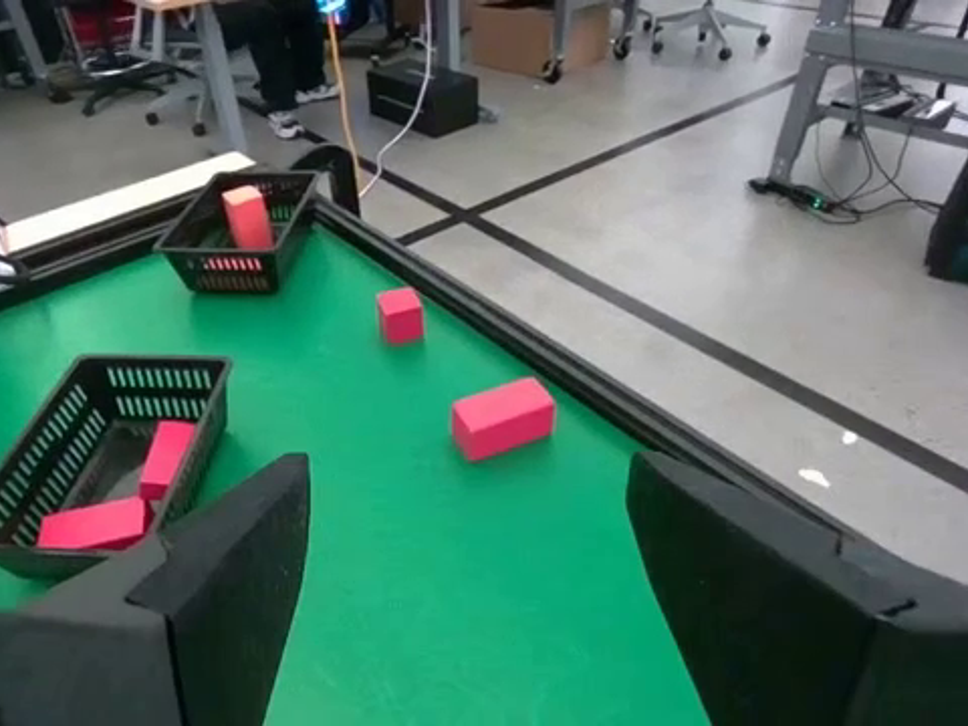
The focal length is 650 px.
Operator: What distance is the red bar block at pixel (400,319) from the robot's fingertips (cm)? A rough figure will do. Digits only.
Robot: 40
